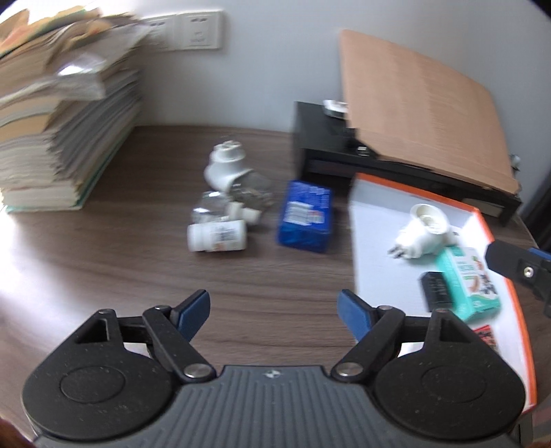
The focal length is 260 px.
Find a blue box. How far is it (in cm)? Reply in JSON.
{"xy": [304, 217], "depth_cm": 29.3}
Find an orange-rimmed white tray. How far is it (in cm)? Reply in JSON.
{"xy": [372, 262], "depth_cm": 29.8}
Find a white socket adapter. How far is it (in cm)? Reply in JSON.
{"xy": [422, 234], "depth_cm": 27.6}
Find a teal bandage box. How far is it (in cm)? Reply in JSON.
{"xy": [468, 279], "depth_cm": 25.1}
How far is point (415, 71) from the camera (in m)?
0.347
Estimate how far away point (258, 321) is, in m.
0.236
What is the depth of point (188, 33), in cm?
35.5
